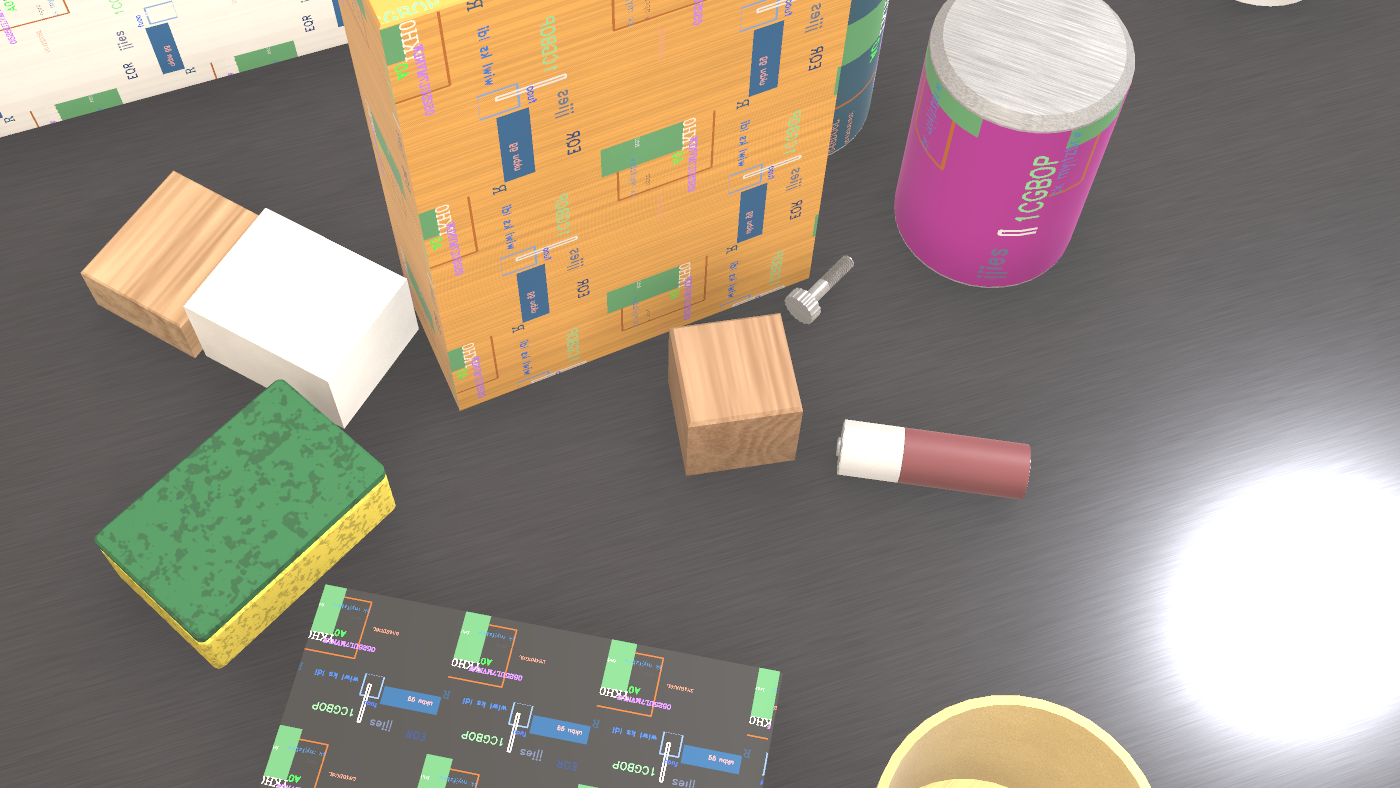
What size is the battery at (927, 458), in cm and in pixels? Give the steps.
Actual span ~ 7.1 cm
Edges: (837, 446), (1029, 472)
Apparent span = sqrt((1029 - 837)**2 + (472 - 446)**2) = 194 px
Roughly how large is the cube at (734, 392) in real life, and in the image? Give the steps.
Actual span ~ 5.6 cm
Edges: (724, 321), (745, 466)
Apparent span = sqrt((745 - 724)**2 + (466 - 321)**2) = 147 px
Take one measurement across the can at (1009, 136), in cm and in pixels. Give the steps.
Actual span ~ 7.1 cm
Edges: (912, 115), (1101, 157)
Apparent span = sqrt((1101 - 912)**2 + (157 - 115)**2) = 194 px
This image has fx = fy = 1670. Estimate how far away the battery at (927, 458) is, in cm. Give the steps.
Distance = focal length * actual span / apparent span = 1670 * 7.1 / 194 = 61.1 cm
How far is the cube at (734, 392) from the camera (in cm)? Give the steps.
Distance = focal length * actual span / apparent span = 1670 * 5.6 / 147 = 63.6 cm
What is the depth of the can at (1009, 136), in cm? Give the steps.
Distance = focal length * actual span / apparent span = 1670 * 7.1 / 194 = 61.1 cm
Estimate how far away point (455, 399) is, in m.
0.646
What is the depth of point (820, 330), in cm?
66.8
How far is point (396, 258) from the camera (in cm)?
67.9
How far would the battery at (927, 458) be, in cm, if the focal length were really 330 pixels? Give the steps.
Distance = focal length * actual span / apparent span = 330 * 7.1 / 194 = 12.1 cm
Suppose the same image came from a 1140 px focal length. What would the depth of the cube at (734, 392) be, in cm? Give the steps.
Distance = focal length * actual span / apparent span = 1140 * 5.6 / 147 = 43.4 cm
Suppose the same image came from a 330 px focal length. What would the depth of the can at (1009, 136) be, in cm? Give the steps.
Distance = focal length * actual span / apparent span = 330 * 7.1 / 194 = 12.1 cm
